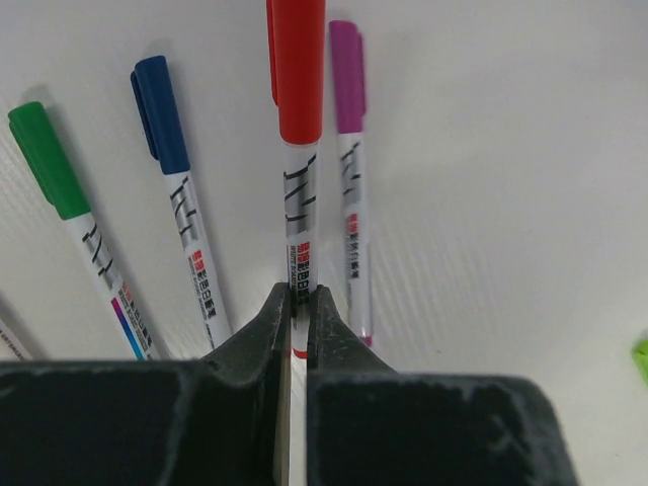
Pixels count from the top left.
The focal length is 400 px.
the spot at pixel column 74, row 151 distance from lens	15.0cm
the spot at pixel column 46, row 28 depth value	13.8cm
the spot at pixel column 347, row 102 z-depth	15.7cm
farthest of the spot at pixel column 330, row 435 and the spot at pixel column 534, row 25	The spot at pixel column 534, row 25
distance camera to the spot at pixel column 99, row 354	17.2cm
